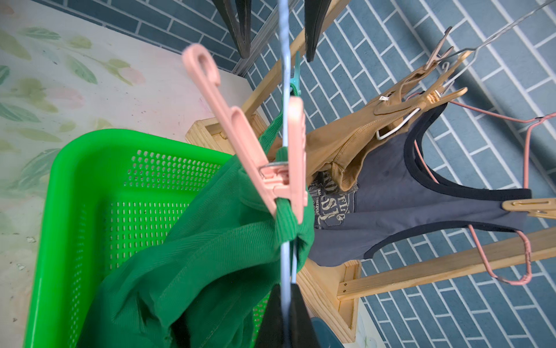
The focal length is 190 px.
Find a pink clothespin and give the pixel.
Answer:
(255, 151)

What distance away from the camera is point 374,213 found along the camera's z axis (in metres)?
0.357

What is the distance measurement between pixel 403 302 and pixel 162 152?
730 mm

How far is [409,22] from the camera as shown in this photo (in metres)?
0.477

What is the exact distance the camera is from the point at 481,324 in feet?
1.641

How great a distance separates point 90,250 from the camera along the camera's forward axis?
23.6 cm

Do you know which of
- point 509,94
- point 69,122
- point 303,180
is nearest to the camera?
point 303,180

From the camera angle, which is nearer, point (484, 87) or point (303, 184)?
point (303, 184)

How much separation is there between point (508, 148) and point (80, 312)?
75.5 cm

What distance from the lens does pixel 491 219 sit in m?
0.261

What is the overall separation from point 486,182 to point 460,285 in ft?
0.852

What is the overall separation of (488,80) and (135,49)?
777mm

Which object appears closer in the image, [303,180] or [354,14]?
[303,180]

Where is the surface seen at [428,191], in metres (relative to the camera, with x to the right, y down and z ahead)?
(0.253, 0.018, 0.334)

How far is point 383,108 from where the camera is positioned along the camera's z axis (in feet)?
0.998

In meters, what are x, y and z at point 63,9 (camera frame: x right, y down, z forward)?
(-0.444, -0.325, 0.400)

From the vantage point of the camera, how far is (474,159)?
453 mm

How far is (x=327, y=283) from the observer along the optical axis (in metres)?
0.548
